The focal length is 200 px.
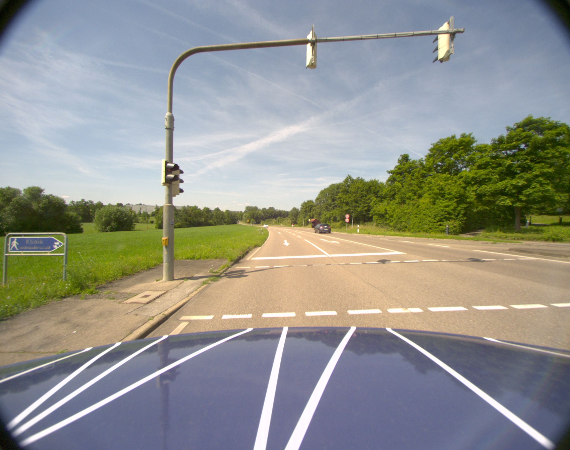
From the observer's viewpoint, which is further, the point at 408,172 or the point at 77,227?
the point at 77,227

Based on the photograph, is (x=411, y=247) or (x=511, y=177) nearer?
(x=411, y=247)

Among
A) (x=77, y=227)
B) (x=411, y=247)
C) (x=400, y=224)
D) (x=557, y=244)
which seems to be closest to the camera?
(x=411, y=247)

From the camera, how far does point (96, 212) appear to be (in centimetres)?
7844

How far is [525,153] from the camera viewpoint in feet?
50.6

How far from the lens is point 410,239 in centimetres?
1793

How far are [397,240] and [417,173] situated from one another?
758 inches

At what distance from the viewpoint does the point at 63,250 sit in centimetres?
448

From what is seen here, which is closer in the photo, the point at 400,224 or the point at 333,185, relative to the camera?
the point at 400,224

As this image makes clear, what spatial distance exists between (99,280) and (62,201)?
7995 cm

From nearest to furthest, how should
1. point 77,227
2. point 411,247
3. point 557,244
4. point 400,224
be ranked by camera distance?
1. point 411,247
2. point 557,244
3. point 400,224
4. point 77,227

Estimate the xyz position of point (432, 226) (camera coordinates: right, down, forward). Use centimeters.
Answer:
(1676, -11, 2286)

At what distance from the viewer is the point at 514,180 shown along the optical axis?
52.0 feet

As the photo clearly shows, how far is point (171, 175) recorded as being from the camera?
5045 mm

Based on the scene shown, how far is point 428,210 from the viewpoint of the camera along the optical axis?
23.5 m

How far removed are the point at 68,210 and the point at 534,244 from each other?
9308 centimetres

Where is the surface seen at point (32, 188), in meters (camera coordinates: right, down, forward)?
(-68.15, -10.50, 53.78)

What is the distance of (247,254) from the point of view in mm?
11270

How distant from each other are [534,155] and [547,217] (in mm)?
35963

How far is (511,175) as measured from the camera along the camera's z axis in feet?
58.4

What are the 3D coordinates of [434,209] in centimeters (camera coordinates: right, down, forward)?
(1704, -207, 2295)

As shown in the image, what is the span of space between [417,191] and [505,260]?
920 inches

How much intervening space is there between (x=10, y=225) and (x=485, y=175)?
9015 centimetres
